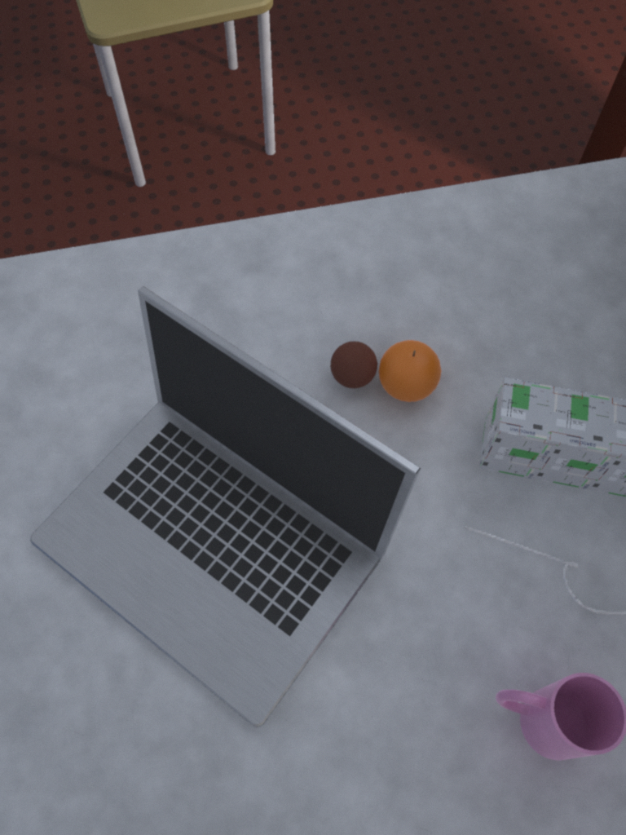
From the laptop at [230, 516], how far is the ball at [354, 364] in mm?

224 mm.

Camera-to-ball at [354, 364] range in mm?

864 mm.

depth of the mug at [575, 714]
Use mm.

738 mm.

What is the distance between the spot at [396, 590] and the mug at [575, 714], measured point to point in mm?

212 mm.

